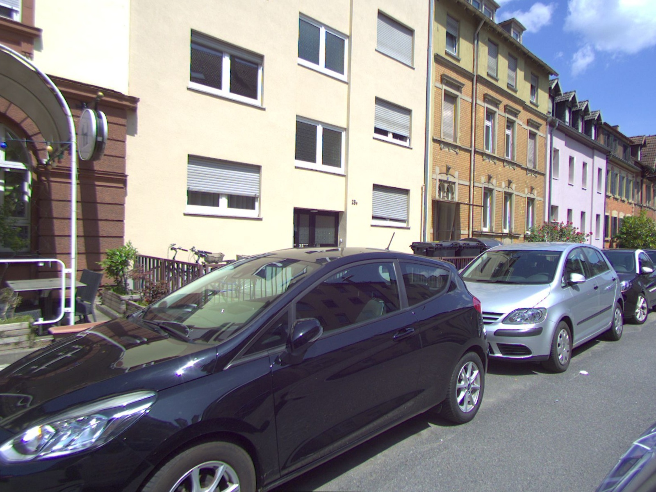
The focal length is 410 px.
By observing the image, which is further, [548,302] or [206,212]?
[206,212]

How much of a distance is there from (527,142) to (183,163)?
58.7 ft

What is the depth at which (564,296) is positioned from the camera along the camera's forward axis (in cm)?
515

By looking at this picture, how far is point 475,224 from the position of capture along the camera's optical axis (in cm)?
1717

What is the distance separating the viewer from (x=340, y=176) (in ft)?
40.4

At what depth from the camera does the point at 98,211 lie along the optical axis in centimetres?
773

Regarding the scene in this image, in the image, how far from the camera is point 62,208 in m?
7.34

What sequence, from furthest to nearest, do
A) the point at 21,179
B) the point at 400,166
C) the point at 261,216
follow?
1. the point at 400,166
2. the point at 261,216
3. the point at 21,179

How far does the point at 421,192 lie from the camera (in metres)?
14.8

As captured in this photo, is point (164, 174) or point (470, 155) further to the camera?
point (470, 155)

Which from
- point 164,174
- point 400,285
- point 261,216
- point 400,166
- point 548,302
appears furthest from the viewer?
point 400,166

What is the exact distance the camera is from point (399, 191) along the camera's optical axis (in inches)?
557

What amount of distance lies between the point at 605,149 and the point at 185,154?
30.1 m

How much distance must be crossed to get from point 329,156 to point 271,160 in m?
3.04

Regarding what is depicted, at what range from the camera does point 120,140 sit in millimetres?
7973

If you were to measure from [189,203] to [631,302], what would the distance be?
31.0 feet

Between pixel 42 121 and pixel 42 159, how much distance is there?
3.06ft

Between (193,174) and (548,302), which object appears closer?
(548,302)

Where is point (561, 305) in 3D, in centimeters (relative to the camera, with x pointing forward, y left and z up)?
(499, -281, -69)

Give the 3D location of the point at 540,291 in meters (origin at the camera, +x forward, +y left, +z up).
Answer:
(5.07, -2.62, -0.53)

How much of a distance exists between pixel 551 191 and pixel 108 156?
2206 cm

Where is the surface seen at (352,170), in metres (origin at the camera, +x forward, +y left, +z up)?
(12.44, -0.74, 2.23)

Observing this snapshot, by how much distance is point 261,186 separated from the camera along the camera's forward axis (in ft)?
34.0
